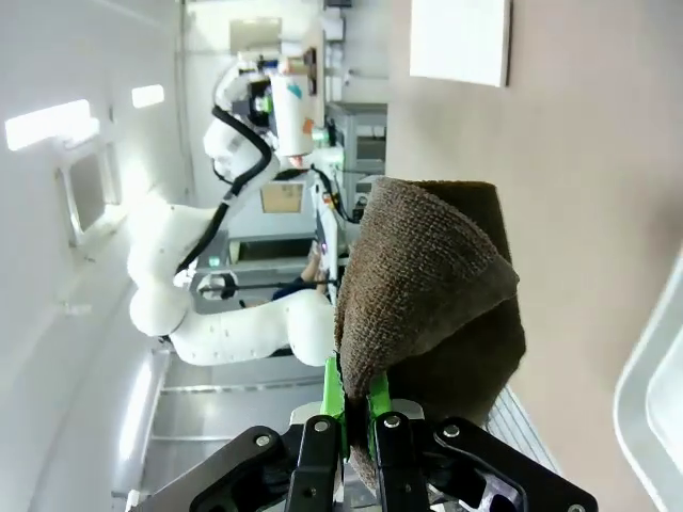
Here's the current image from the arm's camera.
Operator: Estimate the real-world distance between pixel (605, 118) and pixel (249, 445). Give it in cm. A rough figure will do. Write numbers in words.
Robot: Thirty-three centimetres.
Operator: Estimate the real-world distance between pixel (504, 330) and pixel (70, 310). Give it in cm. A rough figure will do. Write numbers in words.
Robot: Two hundred sixty-three centimetres.
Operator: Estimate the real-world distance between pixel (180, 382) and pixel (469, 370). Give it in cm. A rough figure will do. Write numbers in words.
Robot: Three hundred eighty-three centimetres.
